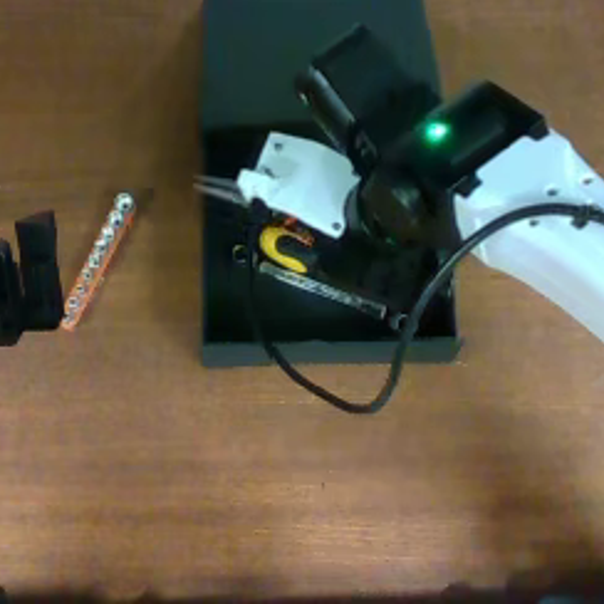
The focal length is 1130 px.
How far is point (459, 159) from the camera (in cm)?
56.8
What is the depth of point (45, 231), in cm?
65.6
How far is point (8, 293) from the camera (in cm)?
64.2
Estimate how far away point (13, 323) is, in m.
0.65
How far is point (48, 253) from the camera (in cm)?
66.1
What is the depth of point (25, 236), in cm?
65.8
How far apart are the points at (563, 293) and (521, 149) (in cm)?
7.4
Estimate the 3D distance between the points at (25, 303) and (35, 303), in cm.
0.6
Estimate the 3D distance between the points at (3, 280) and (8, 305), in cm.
1.6
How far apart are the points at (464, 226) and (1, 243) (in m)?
0.26
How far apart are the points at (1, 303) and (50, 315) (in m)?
0.04
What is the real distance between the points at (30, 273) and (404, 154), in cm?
23.4
